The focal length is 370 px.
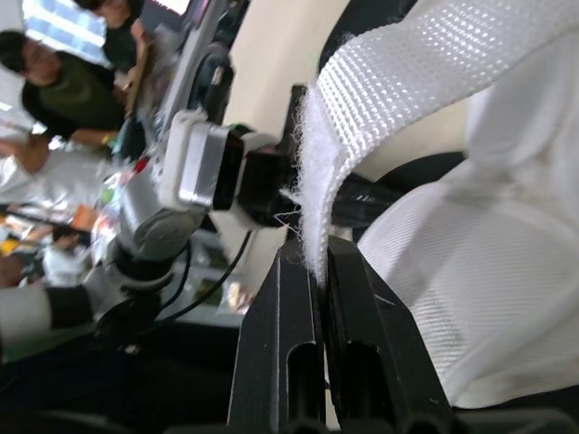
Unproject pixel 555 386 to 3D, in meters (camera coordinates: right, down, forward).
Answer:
(0.085, 0.054, 0.113)

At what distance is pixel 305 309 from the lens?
66 mm

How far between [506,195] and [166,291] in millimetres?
332

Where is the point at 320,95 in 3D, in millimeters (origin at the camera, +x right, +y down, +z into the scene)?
(8, -29, 87)

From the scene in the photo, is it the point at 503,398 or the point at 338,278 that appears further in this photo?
the point at 503,398

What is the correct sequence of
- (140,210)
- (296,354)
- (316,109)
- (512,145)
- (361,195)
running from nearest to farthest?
(296,354) < (316,109) < (512,145) < (361,195) < (140,210)

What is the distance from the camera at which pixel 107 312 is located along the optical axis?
34.3cm

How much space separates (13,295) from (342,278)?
35.5cm

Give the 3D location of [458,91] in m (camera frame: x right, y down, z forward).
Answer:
(0.035, -0.026, 0.074)

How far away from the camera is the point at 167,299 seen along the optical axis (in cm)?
38.8

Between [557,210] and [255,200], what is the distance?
147mm

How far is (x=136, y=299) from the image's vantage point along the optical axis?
355 mm

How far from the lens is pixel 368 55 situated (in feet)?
0.278

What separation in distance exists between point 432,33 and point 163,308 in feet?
1.222

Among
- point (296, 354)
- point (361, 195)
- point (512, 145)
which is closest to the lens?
point (296, 354)

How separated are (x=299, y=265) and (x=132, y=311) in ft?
1.090

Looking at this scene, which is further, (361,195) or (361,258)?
(361,195)

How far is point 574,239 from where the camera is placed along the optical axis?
119mm

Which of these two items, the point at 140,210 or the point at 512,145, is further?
the point at 140,210

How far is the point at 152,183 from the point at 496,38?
0.262 metres

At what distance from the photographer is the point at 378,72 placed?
81mm

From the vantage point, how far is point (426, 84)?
0.076 m

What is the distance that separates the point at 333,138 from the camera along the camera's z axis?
7.8 centimetres
